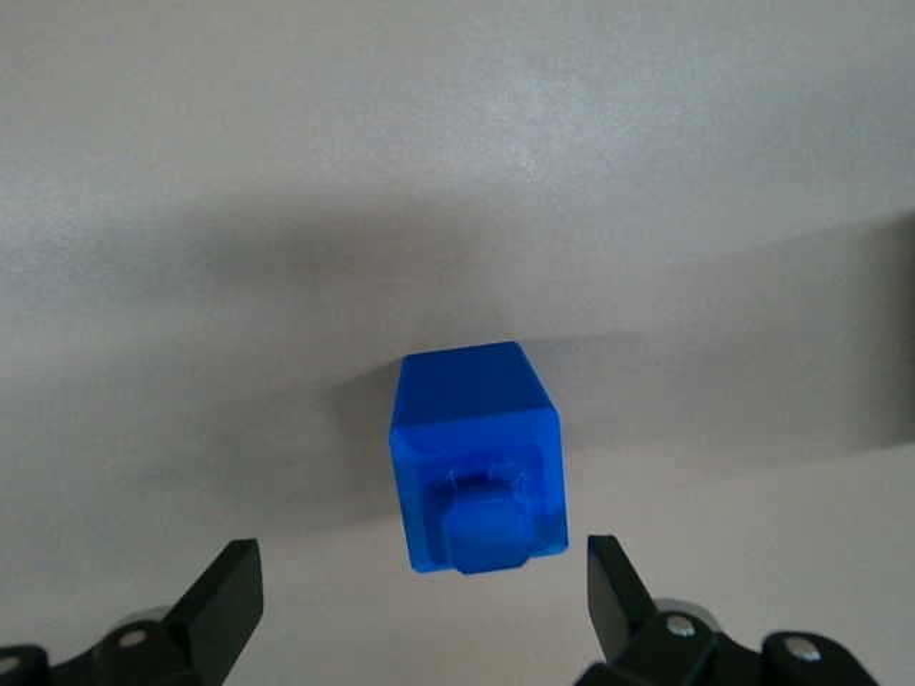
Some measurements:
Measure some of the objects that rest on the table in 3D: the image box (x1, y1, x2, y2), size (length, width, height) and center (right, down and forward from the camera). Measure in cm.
blue plastic block: [389, 342, 568, 573], [4.5, 4.3, 8.4], [0.5, 3.2, 17.7] cm

